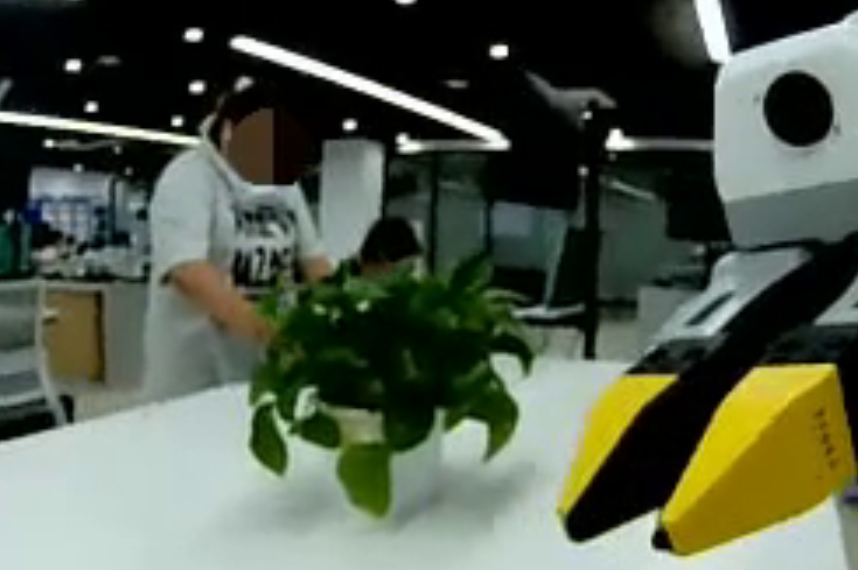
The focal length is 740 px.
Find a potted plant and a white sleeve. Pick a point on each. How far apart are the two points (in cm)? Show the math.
Potted plant: at (379, 361), depth ~ 78.2 cm
White sleeve: at (183, 187), depth ~ 147.9 cm
Gap in the image plane ~ 70.5 cm
Depth gap = 147.9 - 78.2 = 69.7 cm
Distance = sqrt(gap in the image plane**2 + depth gap**2) = sqrt(70.5**2 + 69.7**2) = 99.1 cm
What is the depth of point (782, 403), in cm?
14.3
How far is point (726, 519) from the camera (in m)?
0.137
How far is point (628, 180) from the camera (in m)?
5.365
